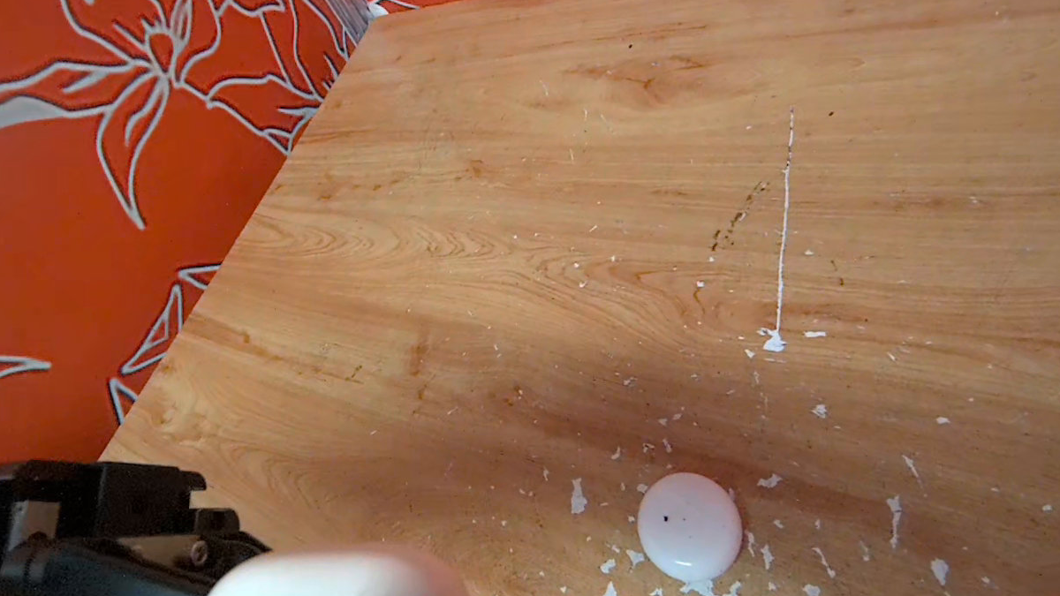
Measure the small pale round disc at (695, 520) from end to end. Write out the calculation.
Physical size ≈ 4.9 cm
Opposite edges: (654, 563), (725, 491)
Size in the image = √((725 − 654)² + (563 − 491)²) = 101 px
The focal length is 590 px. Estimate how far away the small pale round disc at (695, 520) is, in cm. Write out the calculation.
Depth = focal length × physical size / size in the image = 590 × 4.9 / 101 = 28.6 cm
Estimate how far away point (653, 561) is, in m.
0.303
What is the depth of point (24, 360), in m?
0.583
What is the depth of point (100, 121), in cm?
61.1
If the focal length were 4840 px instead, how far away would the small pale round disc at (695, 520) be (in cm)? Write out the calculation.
Depth = focal length × physical size / size in the image = 4840 × 4.9 / 101 = 234.8 cm
